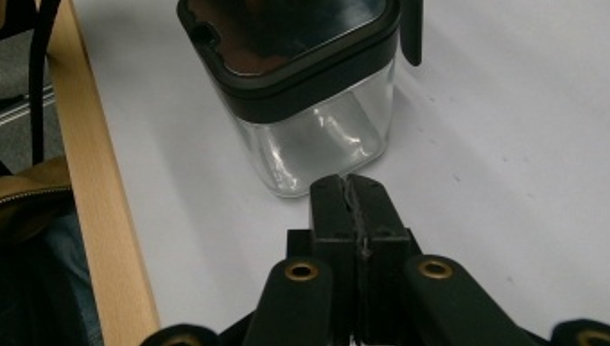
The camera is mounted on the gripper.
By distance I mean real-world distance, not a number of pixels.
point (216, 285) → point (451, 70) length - 18.2 cm.
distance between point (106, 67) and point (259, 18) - 18.6 cm.
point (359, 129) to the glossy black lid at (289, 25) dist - 6.4 cm.
